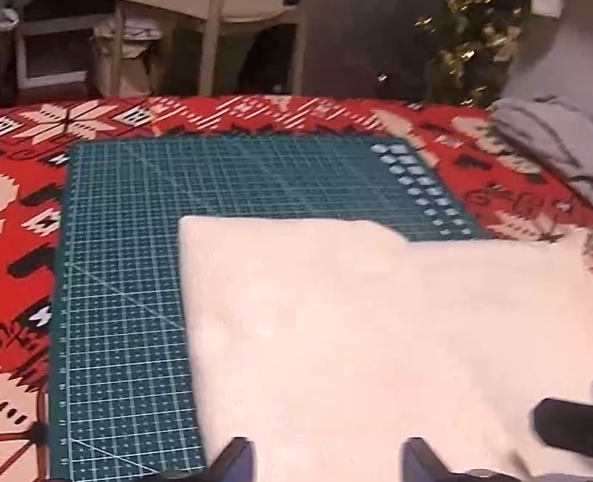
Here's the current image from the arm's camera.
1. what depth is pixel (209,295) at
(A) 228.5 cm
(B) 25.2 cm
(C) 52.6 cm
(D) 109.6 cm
B
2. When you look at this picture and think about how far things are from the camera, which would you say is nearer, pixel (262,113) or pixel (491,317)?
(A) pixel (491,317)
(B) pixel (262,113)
A
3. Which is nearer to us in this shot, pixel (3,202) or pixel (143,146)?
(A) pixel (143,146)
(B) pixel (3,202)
B
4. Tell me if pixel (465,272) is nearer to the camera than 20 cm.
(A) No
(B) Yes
A
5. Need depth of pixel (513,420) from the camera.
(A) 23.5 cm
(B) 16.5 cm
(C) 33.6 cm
A
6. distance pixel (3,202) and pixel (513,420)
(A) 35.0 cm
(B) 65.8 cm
A
